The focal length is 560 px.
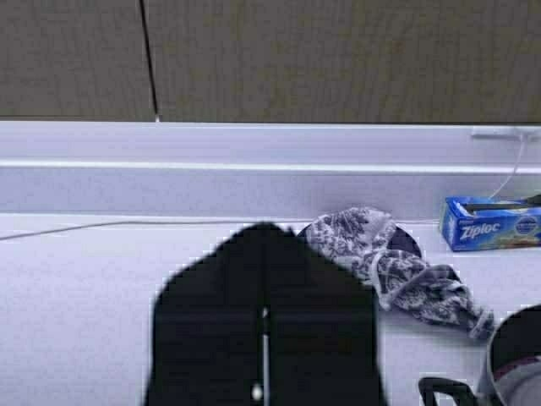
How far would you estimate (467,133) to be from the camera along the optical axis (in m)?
0.892

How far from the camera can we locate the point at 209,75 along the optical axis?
1.689 feet

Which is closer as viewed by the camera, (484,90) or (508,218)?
(484,90)

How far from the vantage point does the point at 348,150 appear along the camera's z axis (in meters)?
0.919

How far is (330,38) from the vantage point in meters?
0.485

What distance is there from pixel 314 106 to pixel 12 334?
0.525 meters

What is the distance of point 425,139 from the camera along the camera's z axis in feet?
2.961

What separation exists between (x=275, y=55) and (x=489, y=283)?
517 mm

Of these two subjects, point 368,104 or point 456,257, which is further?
point 456,257

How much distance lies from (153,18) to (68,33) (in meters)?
0.081

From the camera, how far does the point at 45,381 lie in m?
0.683

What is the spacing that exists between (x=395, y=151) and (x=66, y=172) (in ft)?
1.834

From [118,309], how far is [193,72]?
1.354ft

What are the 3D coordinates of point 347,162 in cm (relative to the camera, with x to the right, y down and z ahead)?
(11.9, -9.4, 93.2)

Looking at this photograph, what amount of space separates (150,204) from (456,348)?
559mm

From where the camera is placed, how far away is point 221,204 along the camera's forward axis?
97.7 centimetres

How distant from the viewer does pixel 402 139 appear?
90.5 centimetres

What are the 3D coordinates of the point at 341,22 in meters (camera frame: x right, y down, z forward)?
(0.056, -0.168, 0.478)

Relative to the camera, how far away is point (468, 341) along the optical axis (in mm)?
729

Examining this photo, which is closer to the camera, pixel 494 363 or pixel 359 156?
pixel 494 363

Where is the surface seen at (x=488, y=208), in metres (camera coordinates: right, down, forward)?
(0.339, -0.017, 0.896)
